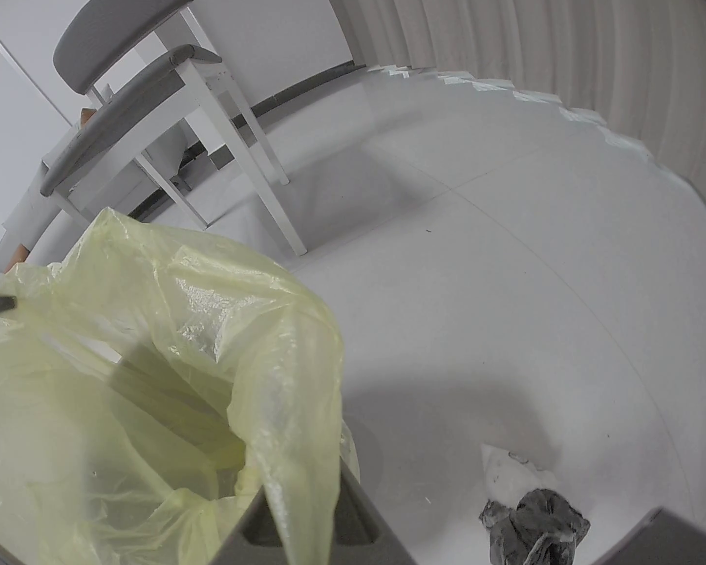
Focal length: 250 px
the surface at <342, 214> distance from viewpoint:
0.604m
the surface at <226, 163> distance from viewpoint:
1.183m
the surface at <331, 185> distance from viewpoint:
0.699m
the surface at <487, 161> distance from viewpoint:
0.592m
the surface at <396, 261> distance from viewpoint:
0.473m
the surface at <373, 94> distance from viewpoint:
1.172m
